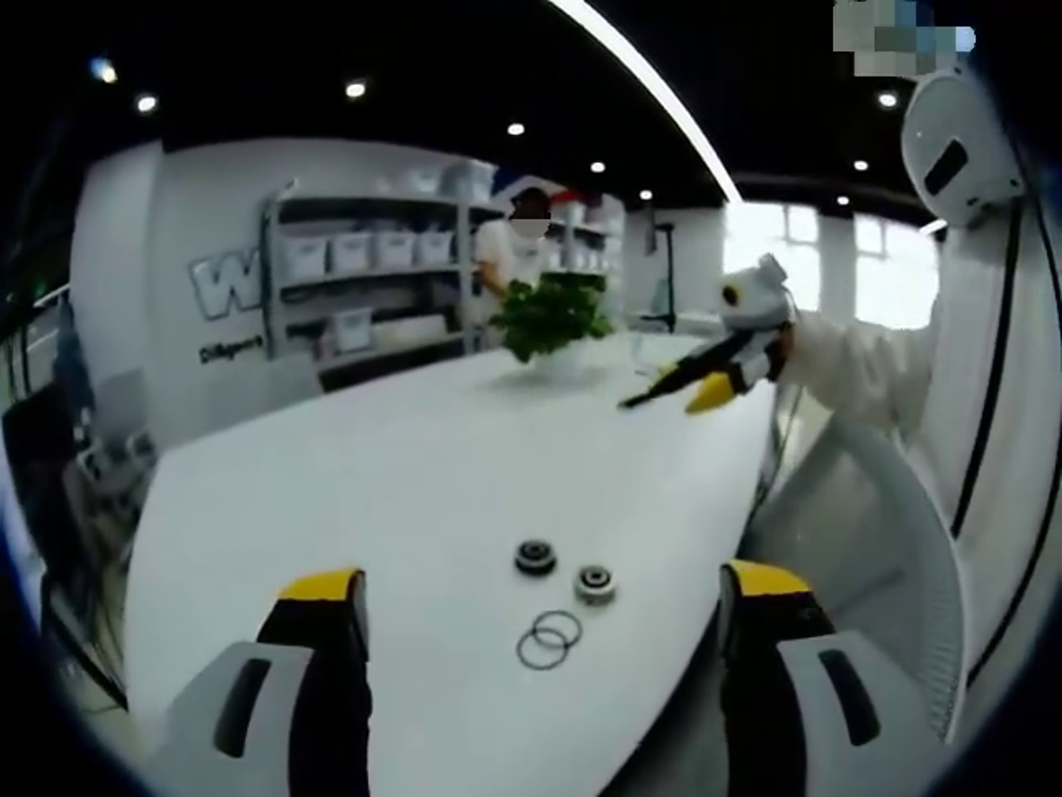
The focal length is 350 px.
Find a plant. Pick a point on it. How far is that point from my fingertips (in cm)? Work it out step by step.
Where the fingertips would meet: at (548, 572), depth ~ 11.6 cm
Plant: at (548, 316), depth ~ 92.5 cm
Forward = object depth - fingertip depth = 92.5 - 11.6 = 80.9 cm
Right of the fingertips ~ 2.4 cm
Down from the fingertips ~ -30.2 cm
Distance = sqrt(forward**2 + right**2 + down**2) = sqrt(80.9**2 + 2.4**2 + (-30.2)**2) = 86.4 cm
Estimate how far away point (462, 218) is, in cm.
241.1
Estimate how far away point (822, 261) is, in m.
3.51
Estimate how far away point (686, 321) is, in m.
3.16
